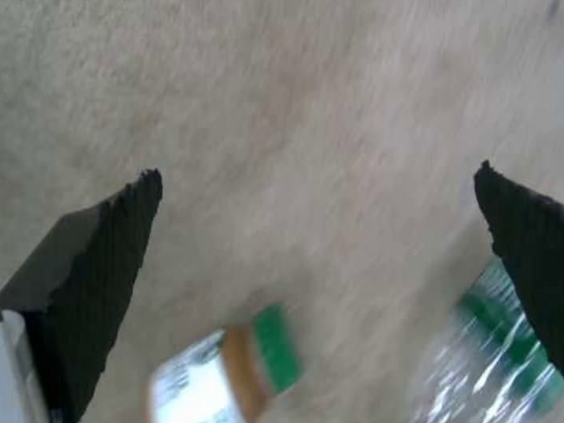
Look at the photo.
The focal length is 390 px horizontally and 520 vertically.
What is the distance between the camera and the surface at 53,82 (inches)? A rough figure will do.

13

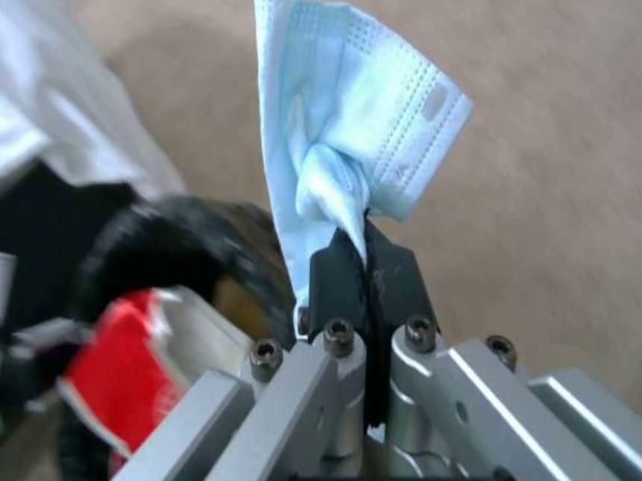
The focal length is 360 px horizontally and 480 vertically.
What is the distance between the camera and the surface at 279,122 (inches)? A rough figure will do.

5

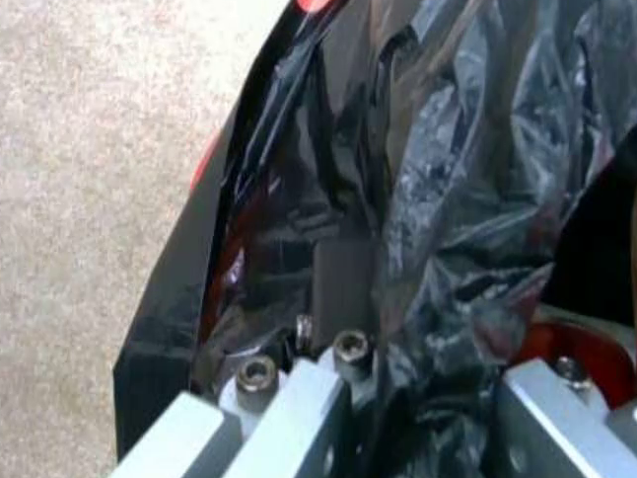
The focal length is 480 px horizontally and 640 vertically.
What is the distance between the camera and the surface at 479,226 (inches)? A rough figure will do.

4

